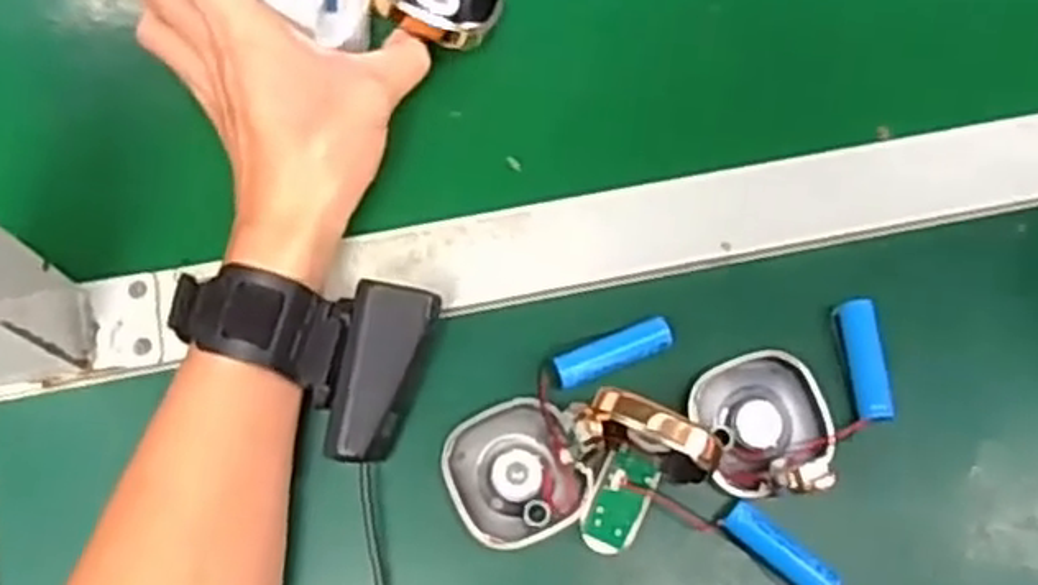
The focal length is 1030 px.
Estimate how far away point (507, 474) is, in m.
0.397
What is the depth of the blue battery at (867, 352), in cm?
42.7
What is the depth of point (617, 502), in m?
0.402
